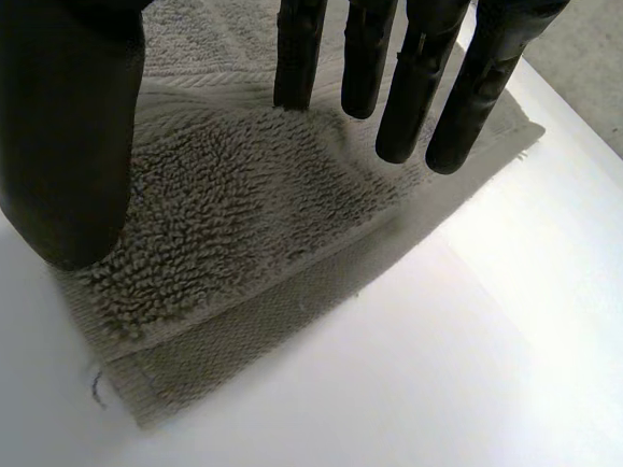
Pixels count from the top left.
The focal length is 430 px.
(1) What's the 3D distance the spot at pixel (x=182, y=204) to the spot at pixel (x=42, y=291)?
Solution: 39 millimeters
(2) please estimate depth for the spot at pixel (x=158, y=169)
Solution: 114 millimeters
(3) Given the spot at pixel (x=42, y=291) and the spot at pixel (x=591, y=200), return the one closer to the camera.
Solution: the spot at pixel (x=42, y=291)
